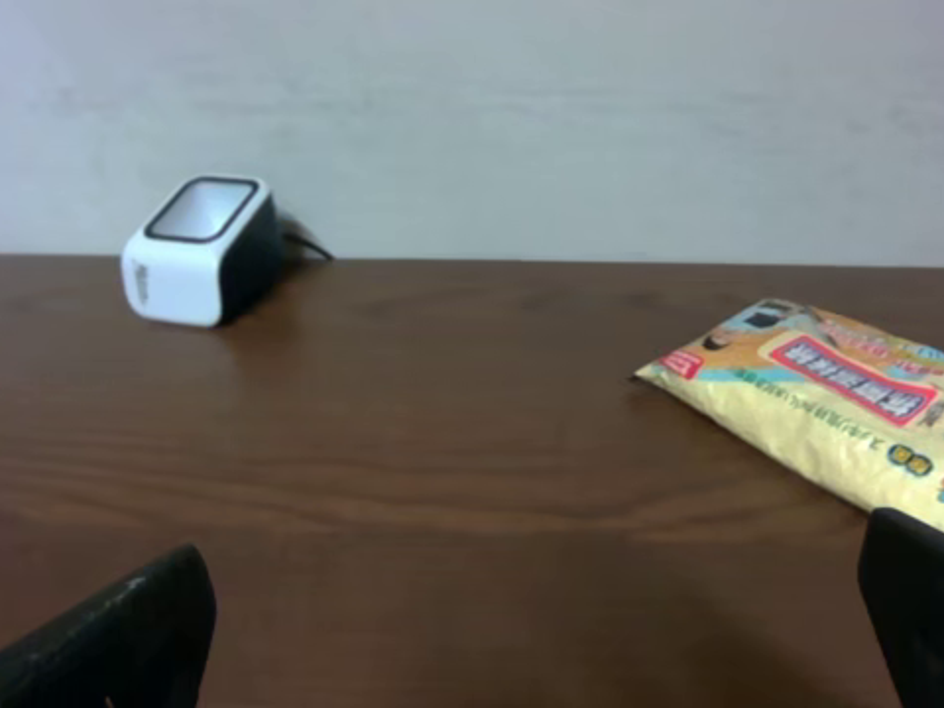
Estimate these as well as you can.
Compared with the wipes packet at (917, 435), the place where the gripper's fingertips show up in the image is lower.
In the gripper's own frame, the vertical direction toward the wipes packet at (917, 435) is down.
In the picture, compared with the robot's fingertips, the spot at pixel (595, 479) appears higher.
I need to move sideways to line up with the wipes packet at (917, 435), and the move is 20.3 centimeters to the right.
